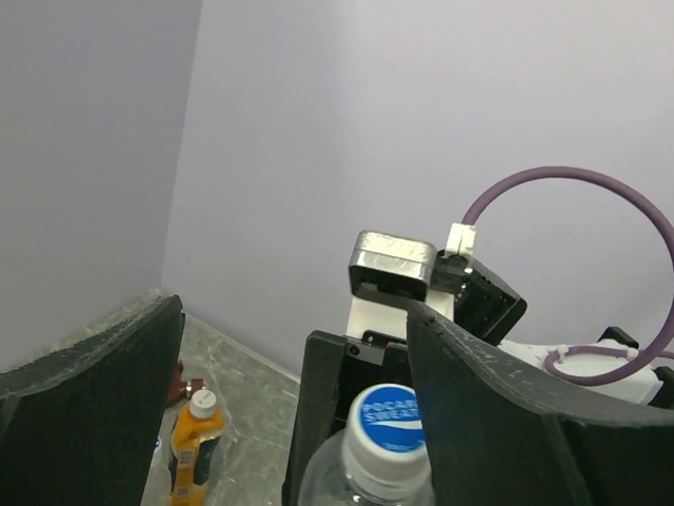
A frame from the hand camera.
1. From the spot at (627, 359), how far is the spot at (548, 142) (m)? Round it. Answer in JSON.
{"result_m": 0.36}
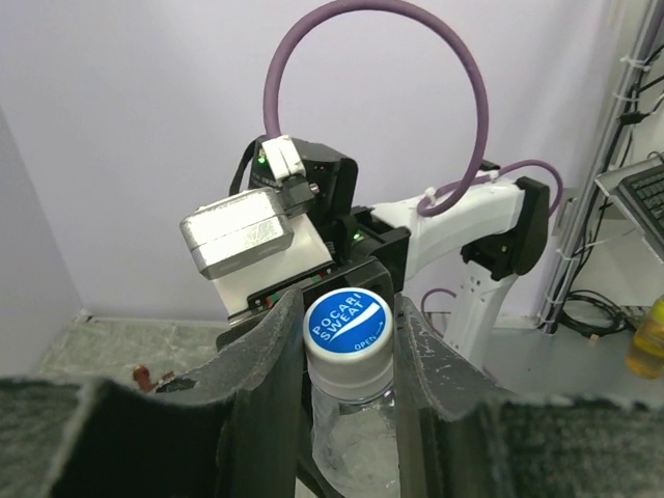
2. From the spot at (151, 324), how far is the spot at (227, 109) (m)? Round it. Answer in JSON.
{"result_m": 0.48}
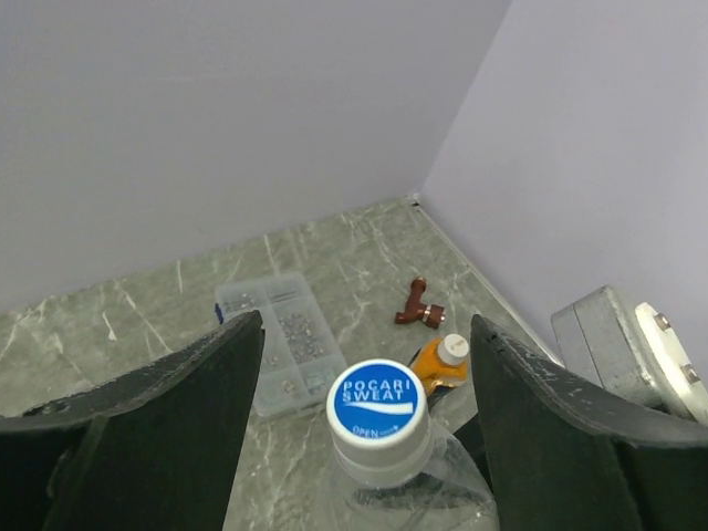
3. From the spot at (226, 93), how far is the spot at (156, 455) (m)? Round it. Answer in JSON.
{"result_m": 0.57}
